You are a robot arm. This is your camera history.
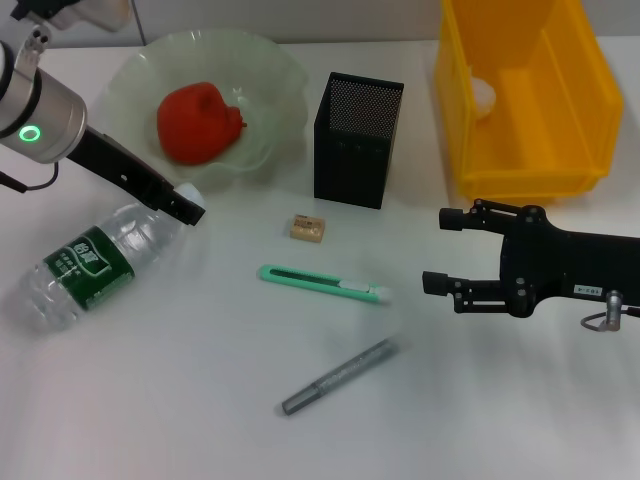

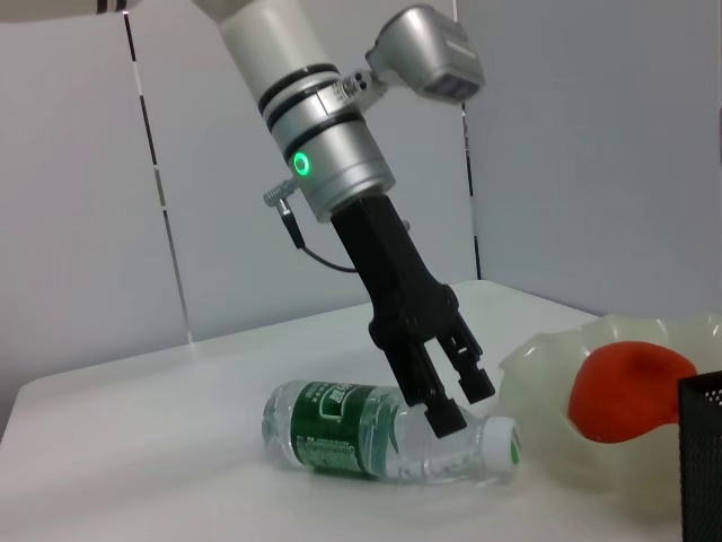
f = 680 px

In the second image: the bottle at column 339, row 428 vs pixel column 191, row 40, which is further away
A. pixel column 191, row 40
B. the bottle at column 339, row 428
A
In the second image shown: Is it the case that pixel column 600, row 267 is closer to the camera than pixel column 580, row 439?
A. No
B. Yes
A
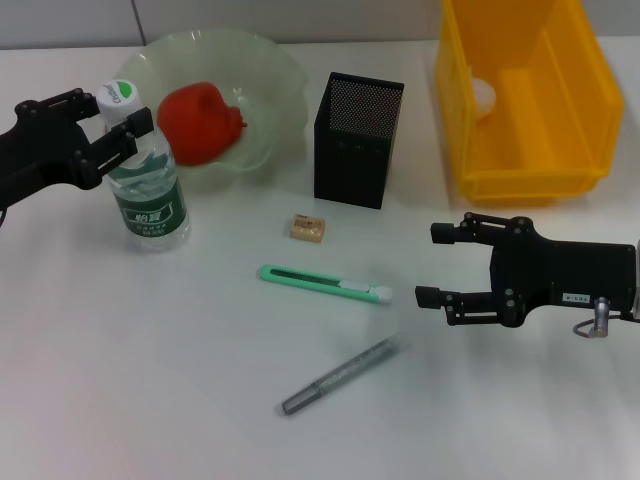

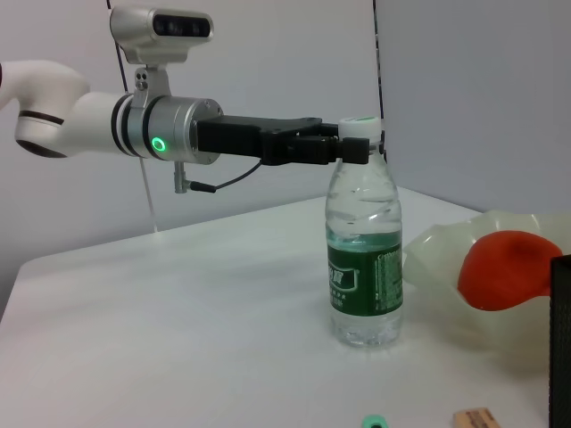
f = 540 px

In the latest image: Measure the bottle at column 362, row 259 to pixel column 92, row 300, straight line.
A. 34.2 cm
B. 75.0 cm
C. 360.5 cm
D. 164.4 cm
A
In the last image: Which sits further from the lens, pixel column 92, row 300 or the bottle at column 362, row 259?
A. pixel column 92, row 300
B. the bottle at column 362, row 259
A
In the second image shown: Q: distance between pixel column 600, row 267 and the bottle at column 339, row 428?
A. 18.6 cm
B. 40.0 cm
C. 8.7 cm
B
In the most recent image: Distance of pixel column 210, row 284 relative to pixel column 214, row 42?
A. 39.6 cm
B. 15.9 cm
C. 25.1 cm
A
